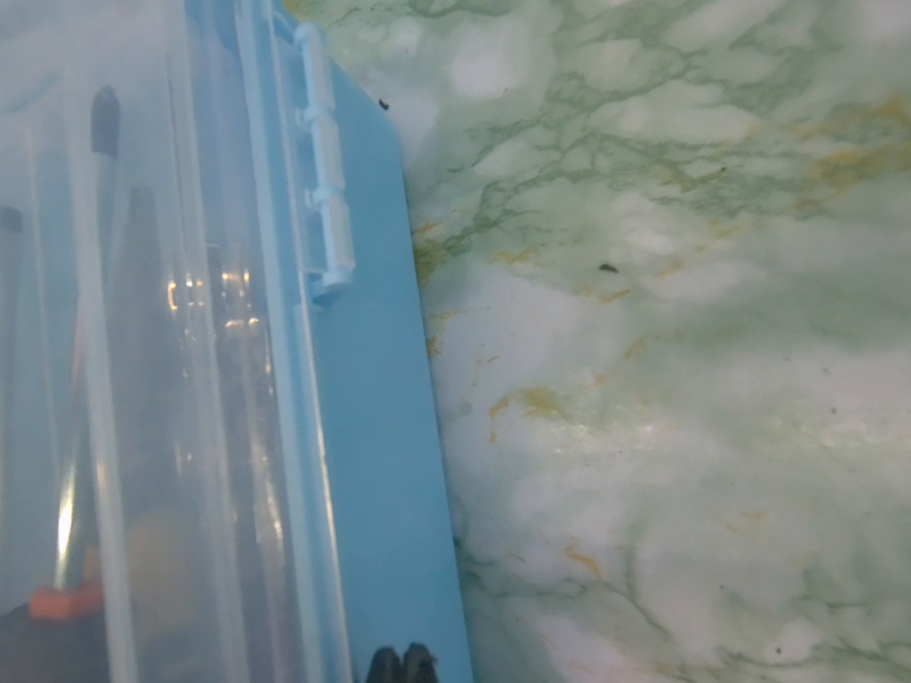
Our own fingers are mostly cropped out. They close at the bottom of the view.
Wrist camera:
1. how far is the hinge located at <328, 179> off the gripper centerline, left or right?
left 1.1 cm
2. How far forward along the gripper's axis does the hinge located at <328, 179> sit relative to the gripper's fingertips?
about 4.7 cm
